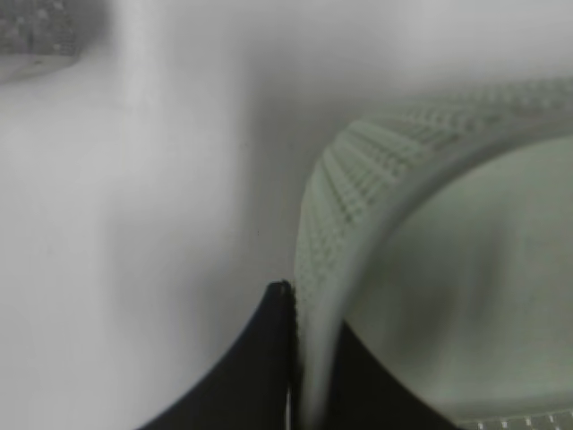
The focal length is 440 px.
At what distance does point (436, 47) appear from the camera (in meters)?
0.159

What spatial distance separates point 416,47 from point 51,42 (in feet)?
0.385

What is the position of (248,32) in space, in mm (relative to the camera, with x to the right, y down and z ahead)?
(-13, -56, 149)

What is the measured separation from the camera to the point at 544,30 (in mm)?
163

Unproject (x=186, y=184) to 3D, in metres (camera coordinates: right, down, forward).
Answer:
(-0.037, -0.006, 0.163)

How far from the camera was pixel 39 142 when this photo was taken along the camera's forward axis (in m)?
0.152

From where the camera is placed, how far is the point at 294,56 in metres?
0.153

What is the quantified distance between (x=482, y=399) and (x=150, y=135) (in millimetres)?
162

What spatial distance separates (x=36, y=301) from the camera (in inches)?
6.68

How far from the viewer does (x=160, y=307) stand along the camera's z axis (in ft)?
0.583

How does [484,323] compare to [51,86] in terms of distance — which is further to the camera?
[484,323]

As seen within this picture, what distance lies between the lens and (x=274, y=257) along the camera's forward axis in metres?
0.177

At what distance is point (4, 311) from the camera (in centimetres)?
16.9

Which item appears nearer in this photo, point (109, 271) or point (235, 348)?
point (235, 348)

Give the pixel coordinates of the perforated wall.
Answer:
[358,196]

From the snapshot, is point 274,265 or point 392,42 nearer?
point 392,42

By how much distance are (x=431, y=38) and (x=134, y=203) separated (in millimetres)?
122

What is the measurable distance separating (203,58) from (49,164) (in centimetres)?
6.5
